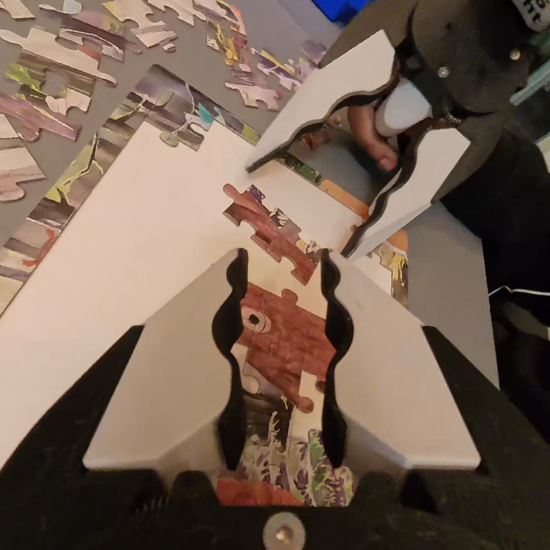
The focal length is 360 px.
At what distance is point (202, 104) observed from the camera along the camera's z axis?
0.235 m

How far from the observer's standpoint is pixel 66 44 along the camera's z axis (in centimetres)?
20.1

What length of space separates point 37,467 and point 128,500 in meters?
0.019

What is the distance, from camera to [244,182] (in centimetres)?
22.5

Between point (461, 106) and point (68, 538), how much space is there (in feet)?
0.782

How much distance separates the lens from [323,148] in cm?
28.6

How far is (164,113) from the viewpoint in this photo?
8.46 inches

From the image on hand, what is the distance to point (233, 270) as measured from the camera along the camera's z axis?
12.3cm

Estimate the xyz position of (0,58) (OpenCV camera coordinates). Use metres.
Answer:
(-0.126, -0.100, 0.177)

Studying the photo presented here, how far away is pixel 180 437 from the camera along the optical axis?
6.6 cm

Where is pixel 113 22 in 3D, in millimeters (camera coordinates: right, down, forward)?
(-95, -150, 225)

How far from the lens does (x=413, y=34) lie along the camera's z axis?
193mm

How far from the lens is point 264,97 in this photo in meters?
0.274

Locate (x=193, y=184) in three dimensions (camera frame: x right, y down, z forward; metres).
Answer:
(-0.044, -0.050, 0.203)
